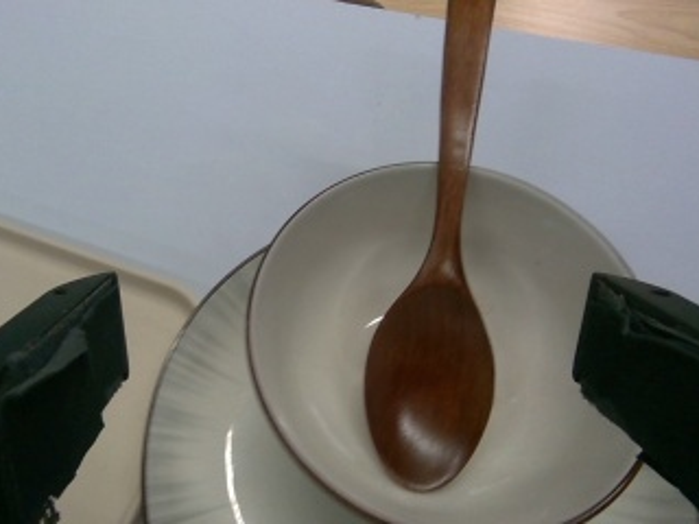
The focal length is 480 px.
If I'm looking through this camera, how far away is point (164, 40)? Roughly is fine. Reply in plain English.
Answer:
I'd say 13 inches.
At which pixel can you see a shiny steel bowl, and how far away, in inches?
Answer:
I can't answer that: there isn't a shiny steel bowl in the photo.
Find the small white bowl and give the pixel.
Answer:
(311, 319)
